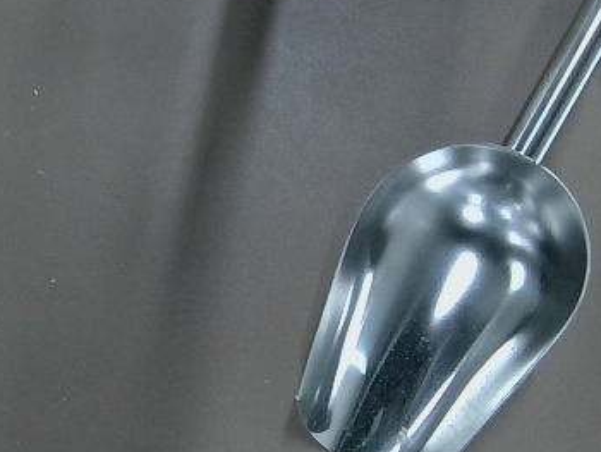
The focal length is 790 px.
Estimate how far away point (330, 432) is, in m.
0.353
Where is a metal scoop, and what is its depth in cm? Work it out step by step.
Position in the image: (459, 282)
Endpoints: (415, 159), (585, 273)
Size in pixels = sqrt((585 - 415)^2 + (273 - 159)^2) = 205 px
Actual size ≈ 8.4 cm
Depth = focal length * actual size / size in pixels = 790 * 8.4 / 205 = 32.4 cm
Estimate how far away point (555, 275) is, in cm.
33.1
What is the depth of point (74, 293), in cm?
37.1
